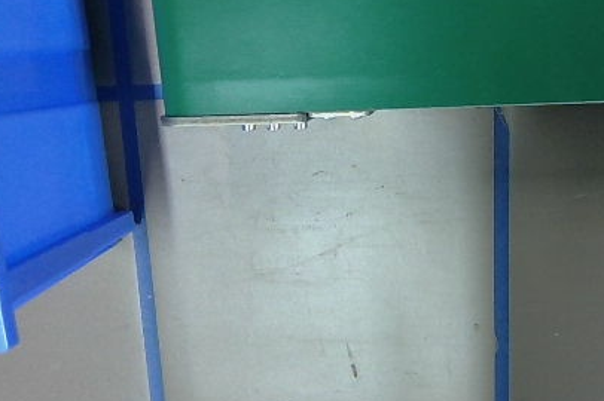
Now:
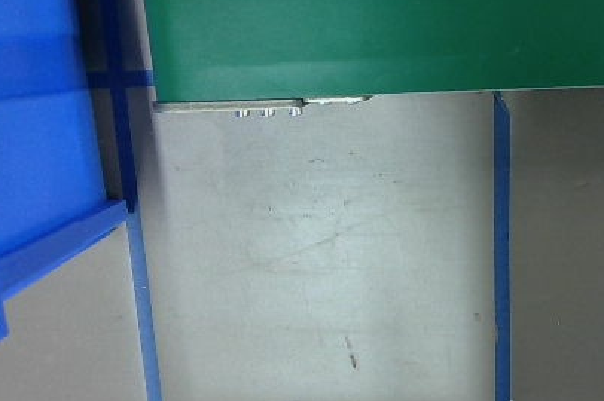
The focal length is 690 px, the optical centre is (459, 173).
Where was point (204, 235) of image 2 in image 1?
[209, 246]
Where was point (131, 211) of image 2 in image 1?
[138, 222]
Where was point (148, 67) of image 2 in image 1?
[156, 81]
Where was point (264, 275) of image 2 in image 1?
[267, 285]
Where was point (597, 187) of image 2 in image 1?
[595, 200]
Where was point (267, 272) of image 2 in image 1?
[270, 282]
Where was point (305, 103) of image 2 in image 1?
[310, 117]
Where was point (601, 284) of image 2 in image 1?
[599, 295]
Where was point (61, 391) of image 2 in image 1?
[66, 399]
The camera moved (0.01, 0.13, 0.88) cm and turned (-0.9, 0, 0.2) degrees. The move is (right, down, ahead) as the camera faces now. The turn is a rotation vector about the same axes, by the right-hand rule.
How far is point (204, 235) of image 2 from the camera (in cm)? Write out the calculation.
Same point in image 1: (209, 246)
Lens distortion: small
Corrected for the turn = (209, 246) rotated by (0.9, 0, -0.2) degrees = (210, 236)
Shift in x = 210 − 204 = 6 px, too small to triangulate
Depth by eye ≈ 45.0 cm
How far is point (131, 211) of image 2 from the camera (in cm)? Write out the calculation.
Same point in image 1: (138, 222)
Lens distortion: small
Corrected for the turn = (138, 222) rotated by (0.9, 0, -0.2) degrees = (138, 212)
Shift in x = 138 − 131 = 7 px, too small to triangulate
Depth by eye ≈ 44.6 cm
